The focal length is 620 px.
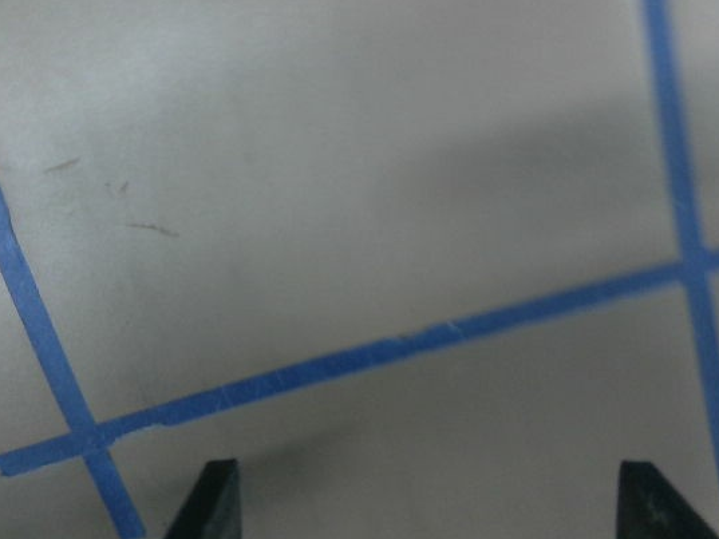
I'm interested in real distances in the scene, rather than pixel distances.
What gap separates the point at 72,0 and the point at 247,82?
0.060 m

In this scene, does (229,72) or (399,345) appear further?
(399,345)

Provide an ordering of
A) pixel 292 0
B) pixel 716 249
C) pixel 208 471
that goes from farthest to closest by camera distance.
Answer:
pixel 716 249, pixel 292 0, pixel 208 471

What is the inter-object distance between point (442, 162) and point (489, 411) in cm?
9.5

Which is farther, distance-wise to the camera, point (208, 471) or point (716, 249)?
point (716, 249)

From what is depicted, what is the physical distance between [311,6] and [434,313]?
4.48 inches

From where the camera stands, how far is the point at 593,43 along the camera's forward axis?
0.669ft

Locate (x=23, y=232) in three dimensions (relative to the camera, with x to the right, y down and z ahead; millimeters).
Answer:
(-116, -13, 217)

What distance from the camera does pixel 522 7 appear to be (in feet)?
0.660

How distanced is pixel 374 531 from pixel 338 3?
0.195 m

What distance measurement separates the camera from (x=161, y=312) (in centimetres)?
22.4

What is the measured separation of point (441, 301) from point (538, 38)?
9.7cm

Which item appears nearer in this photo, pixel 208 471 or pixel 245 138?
pixel 208 471

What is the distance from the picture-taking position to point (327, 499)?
24.2 cm

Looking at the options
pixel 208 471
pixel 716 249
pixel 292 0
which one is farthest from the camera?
pixel 716 249

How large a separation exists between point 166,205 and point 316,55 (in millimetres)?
72

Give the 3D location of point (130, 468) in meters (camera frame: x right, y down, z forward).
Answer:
(-0.086, 0.075, 0.237)

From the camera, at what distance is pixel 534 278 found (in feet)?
0.731

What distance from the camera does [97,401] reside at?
0.231 metres

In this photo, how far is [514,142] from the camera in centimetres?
21.1

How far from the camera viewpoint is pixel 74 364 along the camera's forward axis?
0.747 feet

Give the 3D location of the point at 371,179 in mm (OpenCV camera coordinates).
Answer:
(4, -31, 214)

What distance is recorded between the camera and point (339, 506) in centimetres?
24.2
